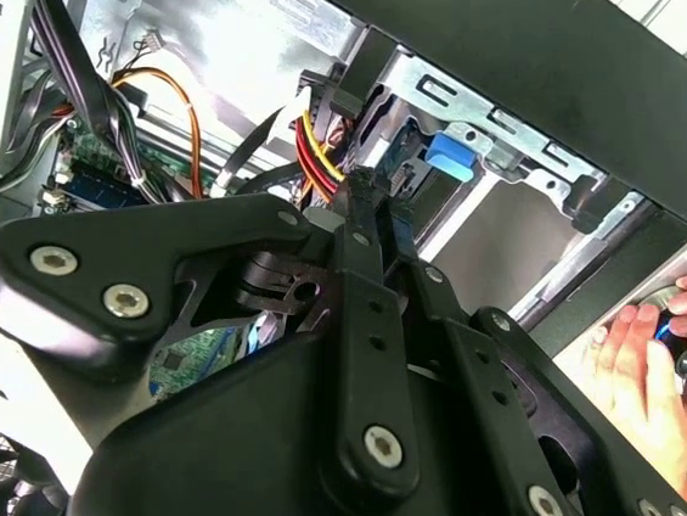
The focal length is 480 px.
The range from the camera to the spot at (58, 408) is 0.062m.
The image puts the spot at (648, 119) at a depth of 0.142m.
The distance from the camera to the spot at (641, 133) exceeds that to the spot at (66, 351) by 0.080m.
In this photo, of the spot at (634, 140) and the spot at (613, 373), the one closer to the camera is the spot at (634, 140).
The camera is separated from the spot at (628, 297) by 0.178m.
